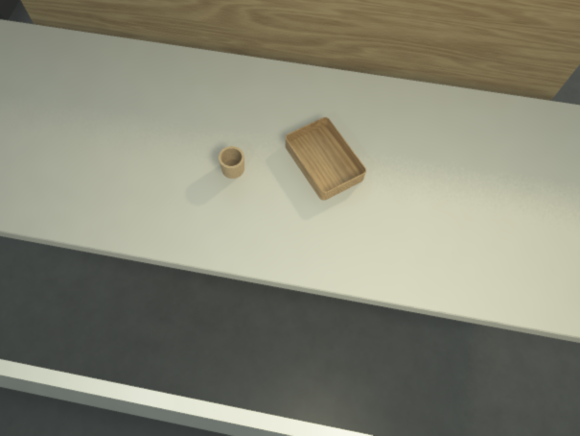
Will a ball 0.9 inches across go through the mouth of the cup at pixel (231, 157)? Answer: yep
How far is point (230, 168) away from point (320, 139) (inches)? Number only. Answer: 8.4
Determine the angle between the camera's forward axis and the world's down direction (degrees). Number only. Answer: 25
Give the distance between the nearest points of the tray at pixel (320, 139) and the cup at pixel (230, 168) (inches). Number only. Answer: 3.8
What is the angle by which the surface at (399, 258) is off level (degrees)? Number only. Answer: 0
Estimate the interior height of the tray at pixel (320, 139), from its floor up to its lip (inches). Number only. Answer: 1.2
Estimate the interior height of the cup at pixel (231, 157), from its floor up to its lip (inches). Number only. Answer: 1.6
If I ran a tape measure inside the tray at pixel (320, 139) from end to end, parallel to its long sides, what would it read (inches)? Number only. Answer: 6.0
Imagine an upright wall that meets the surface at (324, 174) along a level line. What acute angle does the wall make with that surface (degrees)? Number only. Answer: 90
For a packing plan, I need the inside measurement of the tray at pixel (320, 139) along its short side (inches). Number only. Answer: 4.0
